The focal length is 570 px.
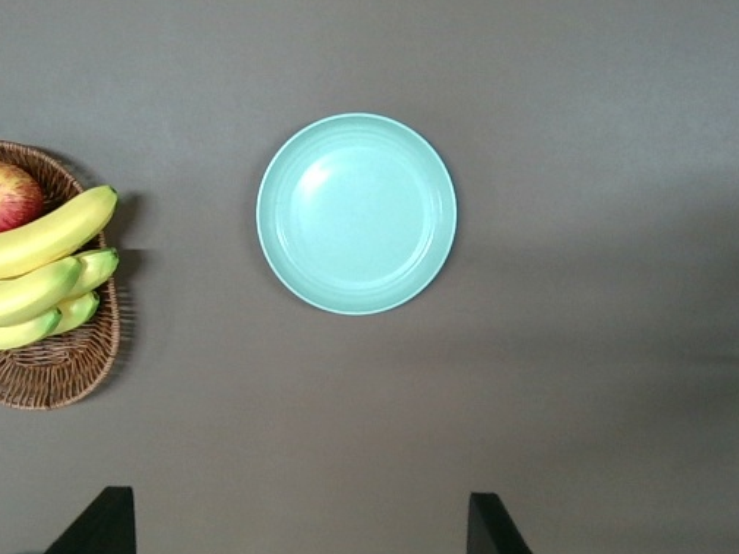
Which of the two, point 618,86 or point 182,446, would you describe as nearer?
point 618,86

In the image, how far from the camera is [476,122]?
0.580m

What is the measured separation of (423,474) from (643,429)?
25.0 cm

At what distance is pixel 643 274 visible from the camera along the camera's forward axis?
2.003 feet

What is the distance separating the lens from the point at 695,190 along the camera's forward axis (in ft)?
1.965

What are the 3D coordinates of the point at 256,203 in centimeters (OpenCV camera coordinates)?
(-11.2, -7.2, 56.2)

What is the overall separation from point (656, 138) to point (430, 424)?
1.233 feet

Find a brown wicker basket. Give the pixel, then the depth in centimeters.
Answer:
(31, 377), 59.4 centimeters

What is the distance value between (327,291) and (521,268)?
0.205 meters

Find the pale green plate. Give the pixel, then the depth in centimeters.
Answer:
(357, 212), 58.4 centimeters

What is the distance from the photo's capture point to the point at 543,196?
0.594m

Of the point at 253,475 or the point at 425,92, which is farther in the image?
the point at 253,475

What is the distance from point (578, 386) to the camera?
627 millimetres

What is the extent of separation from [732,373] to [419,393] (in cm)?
34.2

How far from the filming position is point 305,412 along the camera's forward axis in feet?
2.045

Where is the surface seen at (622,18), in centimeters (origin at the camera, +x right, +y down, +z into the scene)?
(24.3, -24.8, 57.1)

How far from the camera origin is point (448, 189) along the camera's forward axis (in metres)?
0.571

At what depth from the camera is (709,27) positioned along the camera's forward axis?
1.887ft
